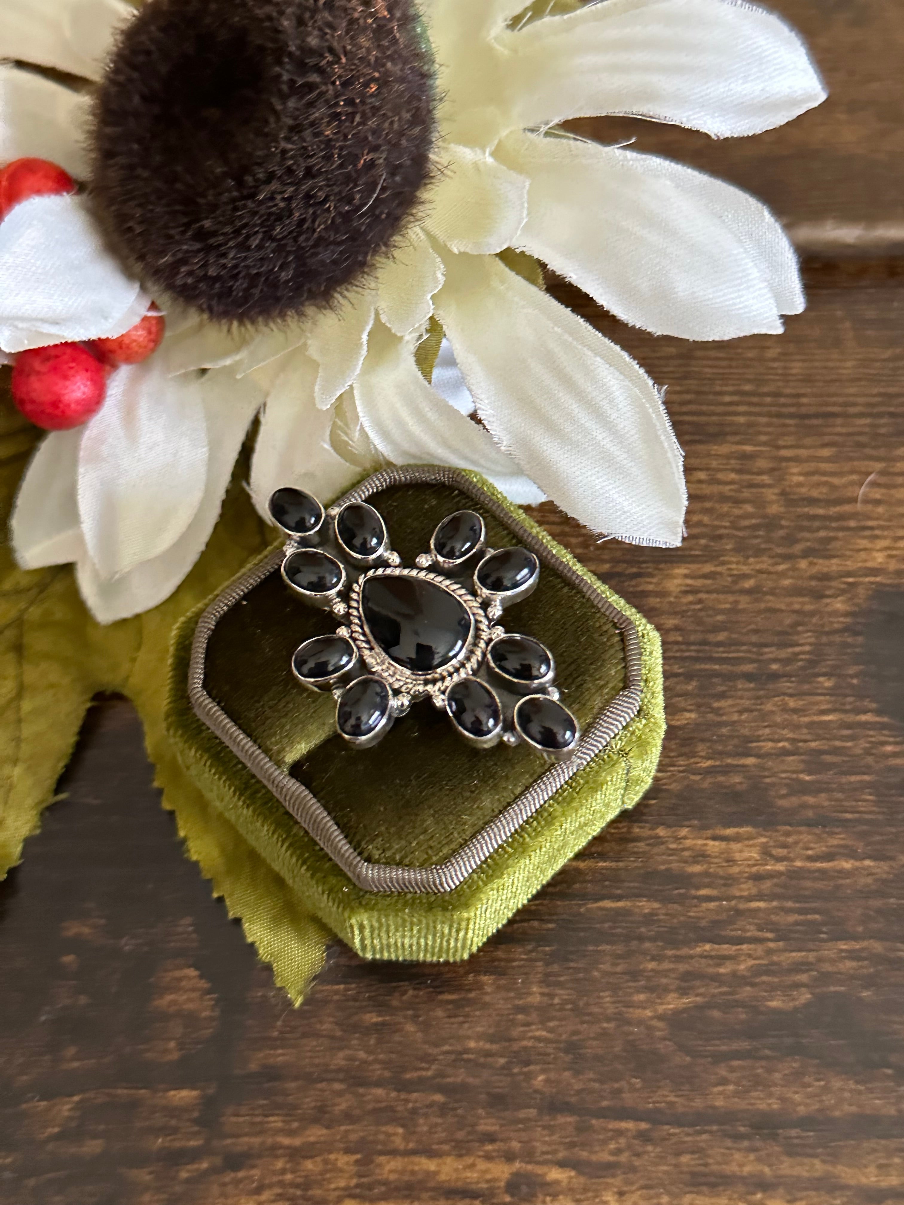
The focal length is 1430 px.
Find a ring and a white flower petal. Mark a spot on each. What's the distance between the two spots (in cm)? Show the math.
Ring: pixel (420, 627), depth ~ 16.4 cm
White flower petal: pixel (656, 240), depth ~ 15.4 cm
Offset in the image plane ~ 4.9 cm
Depth offset = 16.4 - 15.4 = 1.0 cm
Distance = sqrt(offset in the image plane**2 + depth offset**2) = sqrt(4.9**2 + 1.0**2) = 5.0 cm
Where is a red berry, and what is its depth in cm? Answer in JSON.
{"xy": [58, 386], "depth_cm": 16.2}
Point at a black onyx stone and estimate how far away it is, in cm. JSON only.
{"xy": [415, 621], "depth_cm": 16.4}
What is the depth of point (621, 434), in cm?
15.7
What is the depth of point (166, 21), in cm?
14.3
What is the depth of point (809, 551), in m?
0.191
